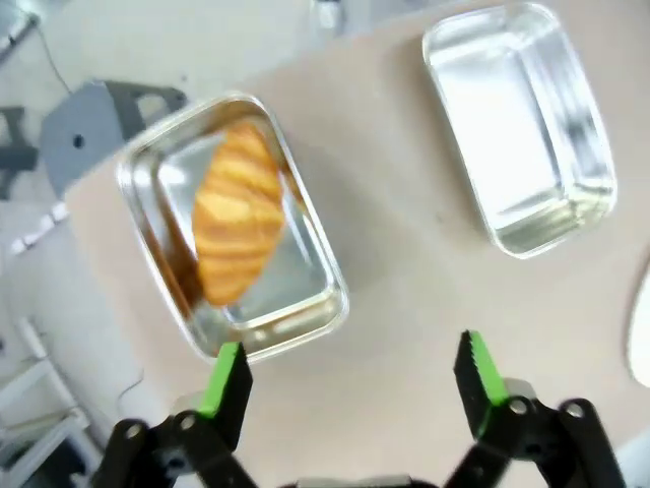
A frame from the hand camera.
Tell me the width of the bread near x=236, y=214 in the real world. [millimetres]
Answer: 69 mm.
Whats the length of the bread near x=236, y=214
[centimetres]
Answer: 13.9 cm.
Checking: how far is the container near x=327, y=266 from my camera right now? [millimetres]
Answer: 308 mm.
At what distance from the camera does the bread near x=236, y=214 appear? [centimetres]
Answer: 25.5 cm.
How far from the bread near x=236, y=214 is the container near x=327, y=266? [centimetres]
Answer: 9.2 cm.
